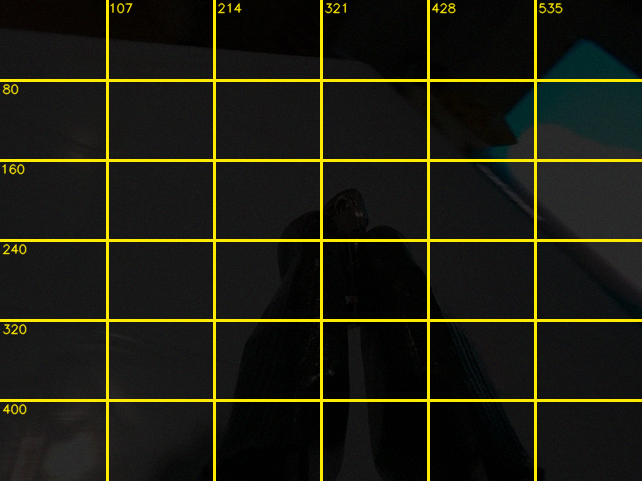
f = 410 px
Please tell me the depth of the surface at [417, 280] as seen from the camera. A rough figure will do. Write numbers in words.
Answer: seventy-four millimetres
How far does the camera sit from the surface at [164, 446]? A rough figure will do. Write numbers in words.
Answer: one hundred sixty millimetres
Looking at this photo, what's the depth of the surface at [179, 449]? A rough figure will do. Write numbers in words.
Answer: one hundred sixty-two millimetres
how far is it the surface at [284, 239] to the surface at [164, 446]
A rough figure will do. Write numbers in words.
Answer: one hundred sixteen millimetres
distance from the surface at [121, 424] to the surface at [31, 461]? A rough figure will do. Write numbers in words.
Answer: twenty-nine millimetres
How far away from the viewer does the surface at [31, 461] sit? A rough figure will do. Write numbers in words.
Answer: one hundred thirty-seven millimetres
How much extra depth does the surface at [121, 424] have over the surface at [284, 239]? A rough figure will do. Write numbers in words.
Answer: fifty-nine millimetres
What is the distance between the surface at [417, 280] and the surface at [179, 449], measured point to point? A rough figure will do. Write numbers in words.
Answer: one hundred thirty-nine millimetres
